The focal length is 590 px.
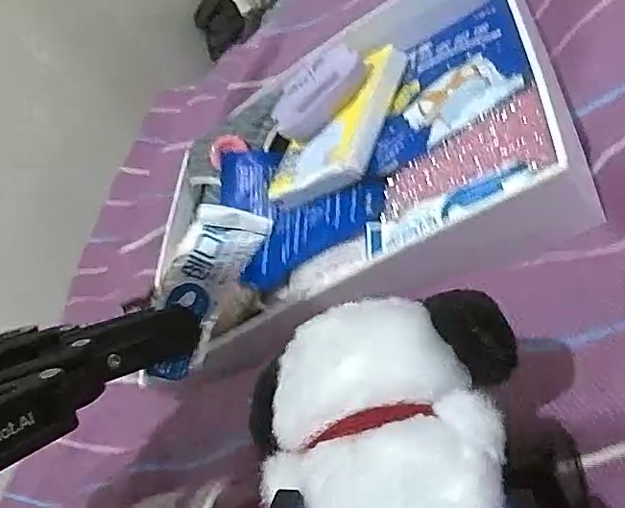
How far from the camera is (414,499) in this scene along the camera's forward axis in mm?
106

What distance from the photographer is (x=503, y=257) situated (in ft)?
0.68

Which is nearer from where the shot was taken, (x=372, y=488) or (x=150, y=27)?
(x=372, y=488)

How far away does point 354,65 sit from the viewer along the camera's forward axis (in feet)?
1.03

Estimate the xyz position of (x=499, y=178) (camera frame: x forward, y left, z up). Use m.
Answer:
(0.212, -0.069, 0.030)

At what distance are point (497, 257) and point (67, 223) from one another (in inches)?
23.99

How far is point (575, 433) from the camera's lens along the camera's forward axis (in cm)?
14.6

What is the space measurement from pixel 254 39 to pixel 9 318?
392mm

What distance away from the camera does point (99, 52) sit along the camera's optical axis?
31.64 inches

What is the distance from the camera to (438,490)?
0.11m

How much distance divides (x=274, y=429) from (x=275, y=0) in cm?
82.9

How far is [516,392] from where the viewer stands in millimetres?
169

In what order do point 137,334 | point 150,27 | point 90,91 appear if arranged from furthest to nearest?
point 150,27, point 90,91, point 137,334

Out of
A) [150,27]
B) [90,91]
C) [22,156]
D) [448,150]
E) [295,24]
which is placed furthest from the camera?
[150,27]

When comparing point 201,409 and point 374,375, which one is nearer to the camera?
point 374,375

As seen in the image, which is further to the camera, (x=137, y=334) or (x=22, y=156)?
(x=22, y=156)

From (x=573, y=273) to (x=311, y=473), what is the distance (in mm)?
116

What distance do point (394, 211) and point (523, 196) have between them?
0.264 feet

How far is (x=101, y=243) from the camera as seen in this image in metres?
0.52

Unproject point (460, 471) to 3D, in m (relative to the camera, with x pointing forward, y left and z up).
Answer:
(0.107, -0.029, -0.042)

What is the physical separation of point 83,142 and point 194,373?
548 mm

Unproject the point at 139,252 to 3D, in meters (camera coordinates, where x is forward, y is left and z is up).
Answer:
(0.439, 0.132, 0.004)

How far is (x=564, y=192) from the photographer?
187mm
